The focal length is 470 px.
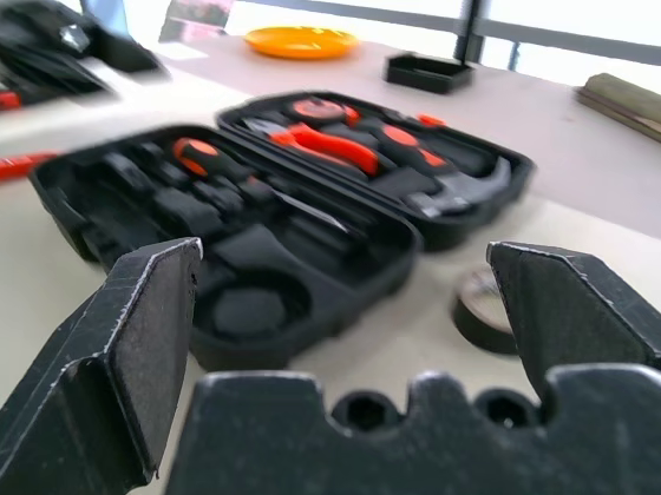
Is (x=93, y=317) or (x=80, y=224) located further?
(x=80, y=224)

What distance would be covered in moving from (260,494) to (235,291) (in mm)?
189

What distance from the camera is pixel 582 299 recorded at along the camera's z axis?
0.238ft

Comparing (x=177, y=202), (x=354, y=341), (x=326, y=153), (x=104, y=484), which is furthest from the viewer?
(x=326, y=153)

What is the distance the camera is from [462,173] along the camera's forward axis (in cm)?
33.2

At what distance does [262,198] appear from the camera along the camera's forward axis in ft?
0.956

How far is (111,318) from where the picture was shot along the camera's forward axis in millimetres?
64

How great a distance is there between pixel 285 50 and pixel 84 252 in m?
0.540

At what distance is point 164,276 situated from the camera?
0.081 metres

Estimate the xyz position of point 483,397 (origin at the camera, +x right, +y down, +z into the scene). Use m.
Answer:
(0.017, 0.016, 0.051)

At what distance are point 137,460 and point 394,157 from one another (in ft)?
1.018

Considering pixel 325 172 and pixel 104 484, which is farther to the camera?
pixel 325 172

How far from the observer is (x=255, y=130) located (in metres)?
0.389

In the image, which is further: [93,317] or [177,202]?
[177,202]

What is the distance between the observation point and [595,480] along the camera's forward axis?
0.132 ft

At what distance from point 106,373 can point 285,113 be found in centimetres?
39.1

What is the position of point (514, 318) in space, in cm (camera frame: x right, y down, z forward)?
(3.8, 1.5, 9.7)

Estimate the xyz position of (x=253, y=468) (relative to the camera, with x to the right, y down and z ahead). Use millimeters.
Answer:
(-7, 20, 42)

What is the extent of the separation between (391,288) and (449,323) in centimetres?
4.2

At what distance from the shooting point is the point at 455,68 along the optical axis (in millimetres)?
649

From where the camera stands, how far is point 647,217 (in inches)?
13.30

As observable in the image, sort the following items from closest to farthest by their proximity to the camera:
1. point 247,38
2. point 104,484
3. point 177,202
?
point 104,484
point 177,202
point 247,38

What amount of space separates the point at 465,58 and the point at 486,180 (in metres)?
0.403
